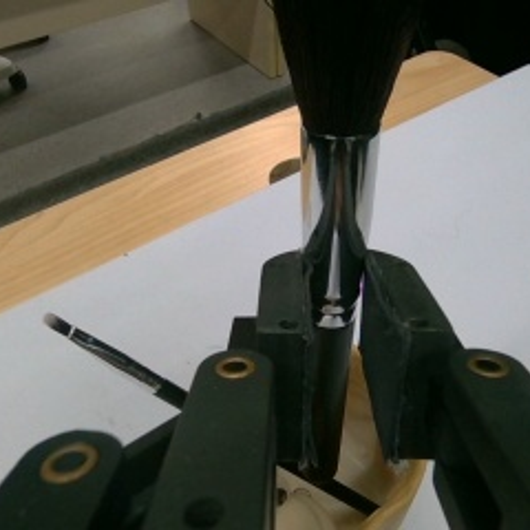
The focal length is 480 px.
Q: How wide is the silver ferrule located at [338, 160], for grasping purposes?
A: Roughly 1.2 cm.
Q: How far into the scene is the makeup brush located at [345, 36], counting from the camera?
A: I'd say 6.8 cm.
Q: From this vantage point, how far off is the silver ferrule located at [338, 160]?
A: It's 7.9 cm away.
